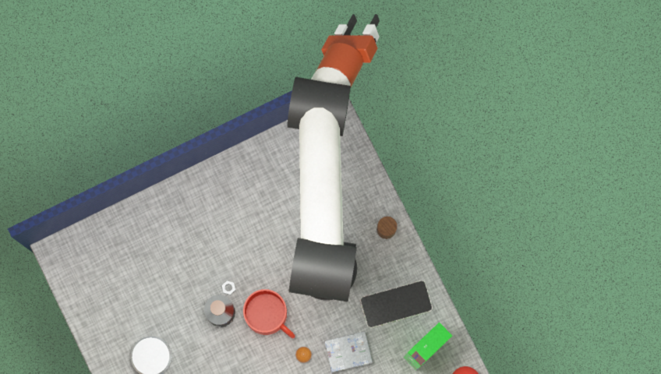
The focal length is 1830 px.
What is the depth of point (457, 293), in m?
4.495
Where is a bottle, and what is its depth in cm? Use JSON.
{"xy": [220, 311], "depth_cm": 371.1}
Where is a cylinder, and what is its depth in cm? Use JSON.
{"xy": [387, 227], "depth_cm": 382.8}
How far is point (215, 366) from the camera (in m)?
3.838
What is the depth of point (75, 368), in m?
4.460
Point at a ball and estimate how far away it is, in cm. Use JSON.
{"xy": [303, 354], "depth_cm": 380.9}
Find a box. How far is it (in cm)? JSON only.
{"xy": [427, 346], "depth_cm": 366.8}
